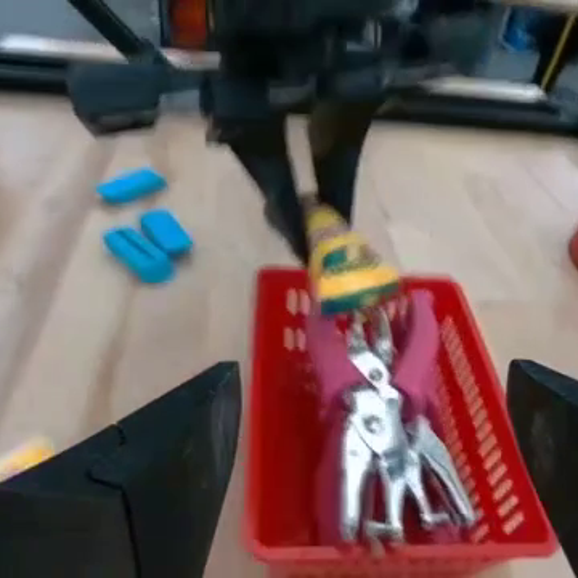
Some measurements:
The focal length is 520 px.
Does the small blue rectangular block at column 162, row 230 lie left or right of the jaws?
left
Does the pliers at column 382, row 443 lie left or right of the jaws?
right
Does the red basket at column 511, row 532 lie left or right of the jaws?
right
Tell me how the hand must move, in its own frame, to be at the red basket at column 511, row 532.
6.0 centimetres to the right / 9.6 centimetres down / 5.3 centimetres forward
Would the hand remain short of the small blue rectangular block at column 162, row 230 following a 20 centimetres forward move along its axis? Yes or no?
yes
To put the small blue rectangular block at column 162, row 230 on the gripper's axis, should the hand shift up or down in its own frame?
down
